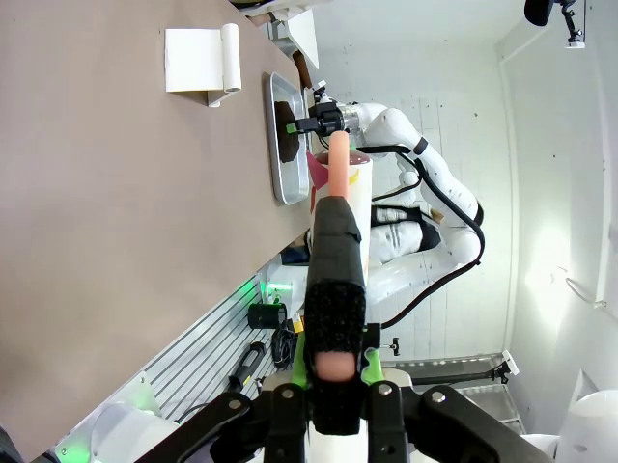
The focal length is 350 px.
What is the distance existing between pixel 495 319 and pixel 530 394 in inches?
47.16

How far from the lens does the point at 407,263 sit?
3.417ft

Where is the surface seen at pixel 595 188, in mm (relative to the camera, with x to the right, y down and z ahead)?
(2139, -361, 1985)

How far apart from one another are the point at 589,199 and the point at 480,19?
225.1 cm

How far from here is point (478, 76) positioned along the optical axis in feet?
11.756

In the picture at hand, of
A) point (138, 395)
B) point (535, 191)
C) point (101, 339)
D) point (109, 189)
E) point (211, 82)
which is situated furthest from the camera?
point (535, 191)

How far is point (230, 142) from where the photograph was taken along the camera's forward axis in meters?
0.643

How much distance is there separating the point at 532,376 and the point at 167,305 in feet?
12.643

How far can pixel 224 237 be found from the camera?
0.609m

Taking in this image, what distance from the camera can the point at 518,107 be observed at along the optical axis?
327.2 cm

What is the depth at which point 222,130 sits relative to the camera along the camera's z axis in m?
0.611

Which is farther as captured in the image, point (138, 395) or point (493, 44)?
point (493, 44)

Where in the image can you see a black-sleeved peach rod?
(335, 271)

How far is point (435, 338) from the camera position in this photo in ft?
13.939

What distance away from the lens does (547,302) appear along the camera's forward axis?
2.808 meters

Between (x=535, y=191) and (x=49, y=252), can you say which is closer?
(x=49, y=252)

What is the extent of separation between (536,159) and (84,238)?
3.791m

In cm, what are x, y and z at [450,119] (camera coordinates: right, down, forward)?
(167.2, -139.5, 377.5)
